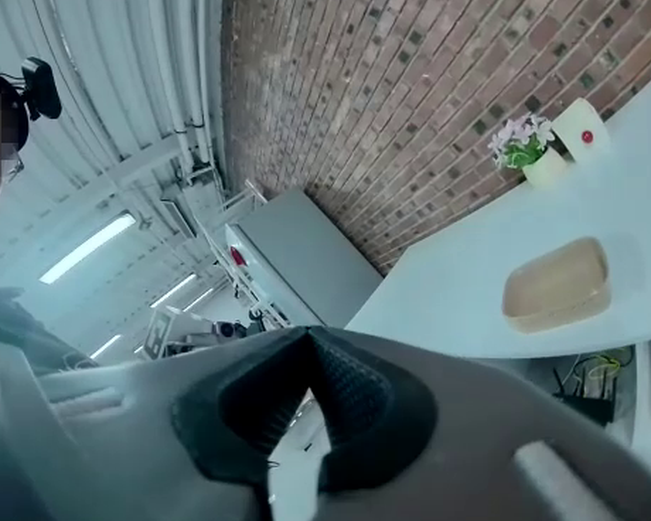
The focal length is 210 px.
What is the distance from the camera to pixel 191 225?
2.745 meters

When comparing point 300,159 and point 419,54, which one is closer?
point 419,54

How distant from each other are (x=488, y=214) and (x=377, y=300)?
51.4cm

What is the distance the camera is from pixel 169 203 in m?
2.021

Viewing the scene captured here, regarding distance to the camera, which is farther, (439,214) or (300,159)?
(300,159)

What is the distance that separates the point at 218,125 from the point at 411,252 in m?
1.987

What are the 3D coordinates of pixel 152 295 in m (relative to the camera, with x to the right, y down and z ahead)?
(-3.475, 0.832, 3.625)

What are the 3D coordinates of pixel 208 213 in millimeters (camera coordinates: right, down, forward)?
(-1657, -636, 2727)

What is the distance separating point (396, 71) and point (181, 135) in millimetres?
1617

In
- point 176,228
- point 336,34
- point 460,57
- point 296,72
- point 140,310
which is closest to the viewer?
point 460,57

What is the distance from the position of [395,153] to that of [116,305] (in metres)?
4.754

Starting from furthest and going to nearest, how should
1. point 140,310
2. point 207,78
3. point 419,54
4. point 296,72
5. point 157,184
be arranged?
point 140,310 → point 157,184 → point 207,78 → point 296,72 → point 419,54

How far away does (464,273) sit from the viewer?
1.725 feet

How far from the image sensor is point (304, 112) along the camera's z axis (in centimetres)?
94.5

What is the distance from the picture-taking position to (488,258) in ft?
1.565

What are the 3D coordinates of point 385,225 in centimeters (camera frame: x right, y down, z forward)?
(32.7, -18.2, 113.5)

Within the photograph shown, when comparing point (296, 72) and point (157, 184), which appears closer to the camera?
point (296, 72)

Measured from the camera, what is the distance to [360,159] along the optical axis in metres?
0.946

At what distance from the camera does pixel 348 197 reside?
3.887 feet

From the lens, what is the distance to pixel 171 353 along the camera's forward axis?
7.25 inches

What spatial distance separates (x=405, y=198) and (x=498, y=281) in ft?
2.072

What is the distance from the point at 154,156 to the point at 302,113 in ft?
5.084

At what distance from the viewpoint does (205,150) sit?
1646 mm
